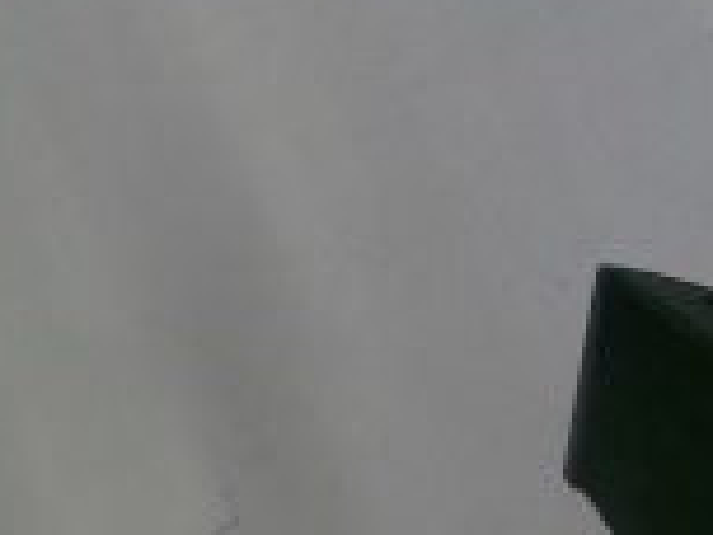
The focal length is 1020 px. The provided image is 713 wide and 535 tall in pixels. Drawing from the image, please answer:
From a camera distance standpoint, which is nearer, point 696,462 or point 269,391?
point 696,462

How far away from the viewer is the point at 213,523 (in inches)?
7.63

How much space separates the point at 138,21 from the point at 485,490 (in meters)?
0.109

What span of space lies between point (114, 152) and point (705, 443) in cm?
12.4

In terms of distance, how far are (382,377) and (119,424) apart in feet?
0.164

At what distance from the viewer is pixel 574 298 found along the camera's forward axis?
0.201m

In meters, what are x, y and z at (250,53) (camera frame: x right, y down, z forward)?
(-0.020, -0.040, 0.190)

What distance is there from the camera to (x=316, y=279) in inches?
7.64

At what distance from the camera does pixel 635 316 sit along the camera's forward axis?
103 millimetres

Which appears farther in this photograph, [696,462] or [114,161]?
[114,161]

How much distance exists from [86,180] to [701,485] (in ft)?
0.414

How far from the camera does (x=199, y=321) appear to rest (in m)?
0.191

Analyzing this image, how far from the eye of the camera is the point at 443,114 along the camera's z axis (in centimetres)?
19.6

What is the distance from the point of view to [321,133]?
0.632 feet

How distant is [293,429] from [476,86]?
71 millimetres

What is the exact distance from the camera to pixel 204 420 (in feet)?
0.632

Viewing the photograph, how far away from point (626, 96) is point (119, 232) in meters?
0.095

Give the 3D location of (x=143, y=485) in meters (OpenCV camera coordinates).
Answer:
(-0.041, 0.042, 0.192)

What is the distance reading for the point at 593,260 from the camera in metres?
0.201

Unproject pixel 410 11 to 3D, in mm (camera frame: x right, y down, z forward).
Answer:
(9, -47, 194)

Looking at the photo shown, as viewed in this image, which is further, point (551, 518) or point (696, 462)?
point (551, 518)
